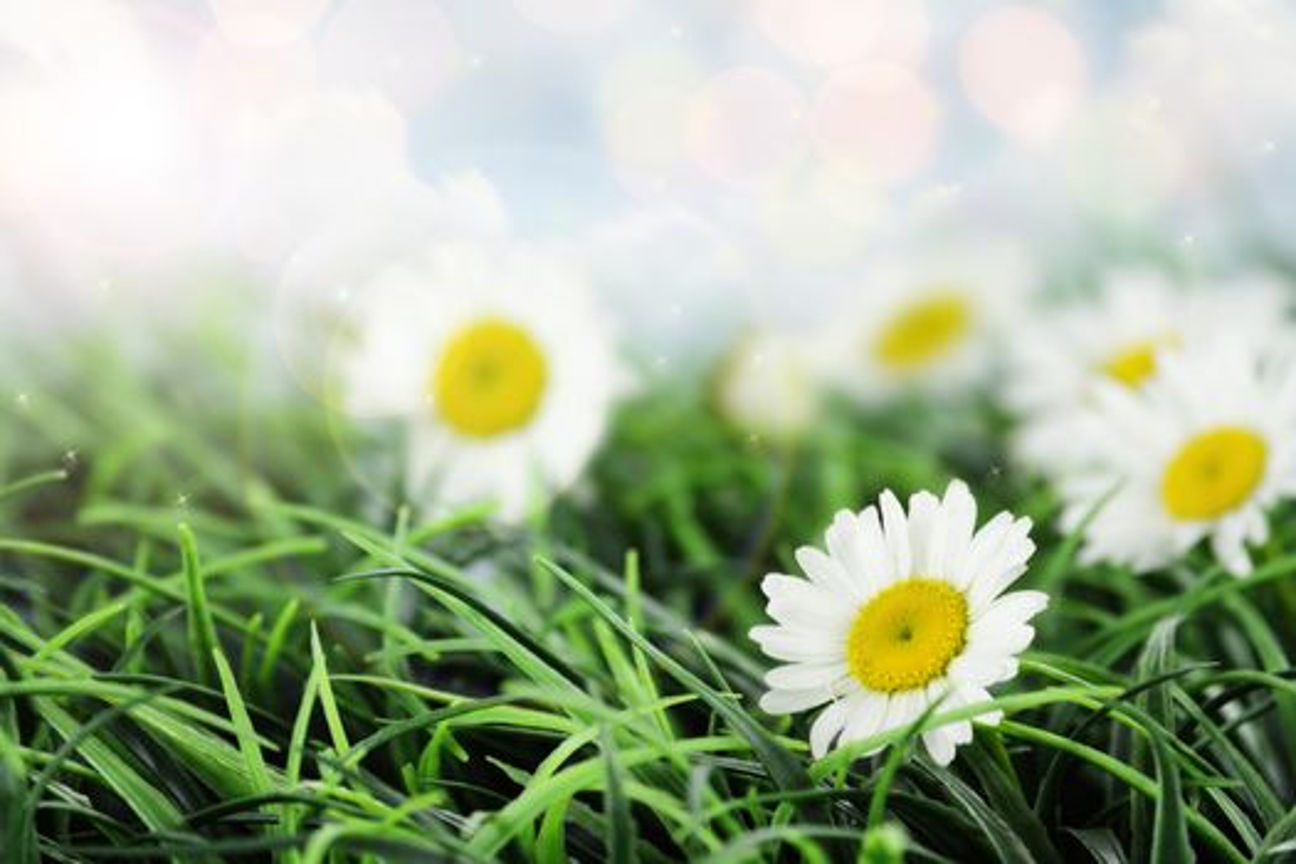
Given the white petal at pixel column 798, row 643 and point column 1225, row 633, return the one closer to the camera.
The white petal at pixel column 798, row 643.
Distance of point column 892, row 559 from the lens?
16.1 in.
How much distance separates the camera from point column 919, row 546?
16.1 in.
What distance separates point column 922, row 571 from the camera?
16.0 in.
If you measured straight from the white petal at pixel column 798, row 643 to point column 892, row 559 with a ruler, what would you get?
0.8 in.
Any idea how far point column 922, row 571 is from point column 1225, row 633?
7.0 in.
